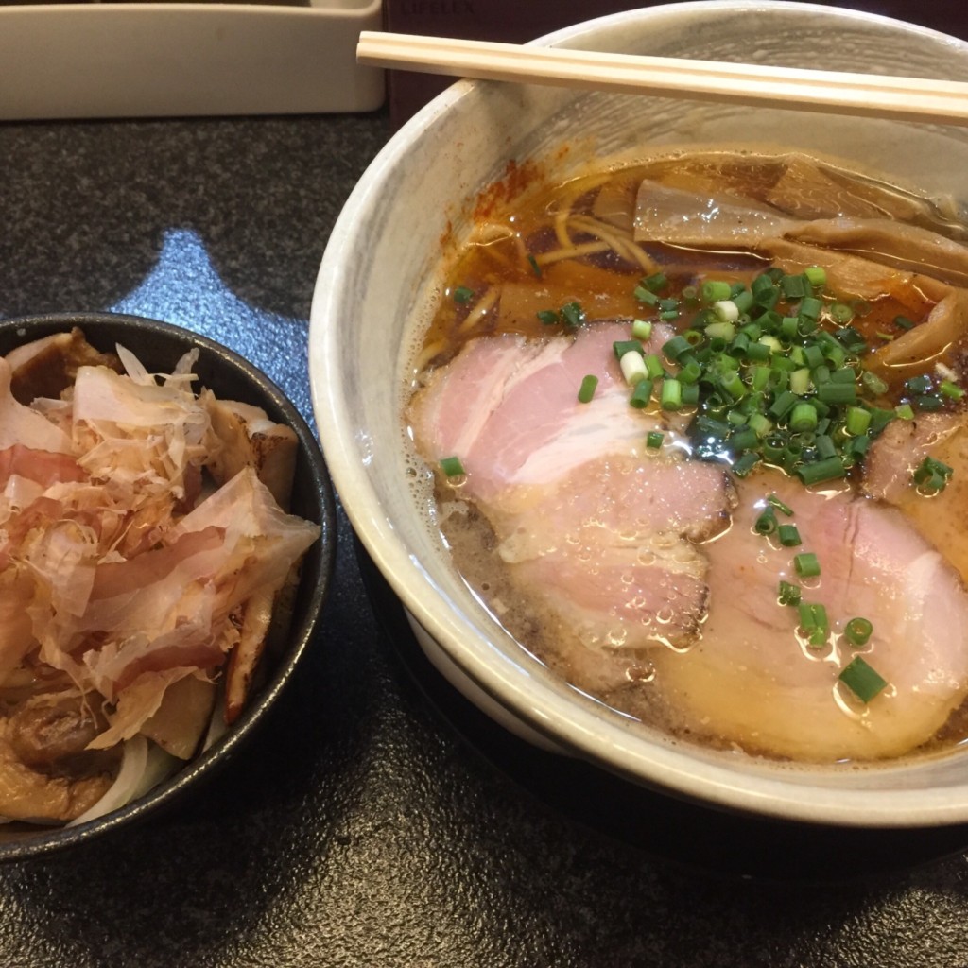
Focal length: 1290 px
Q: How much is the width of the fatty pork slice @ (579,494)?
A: about 5.4 centimeters
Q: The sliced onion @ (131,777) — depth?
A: about 29.5 centimeters
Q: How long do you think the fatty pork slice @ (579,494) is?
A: about 9.2 centimeters
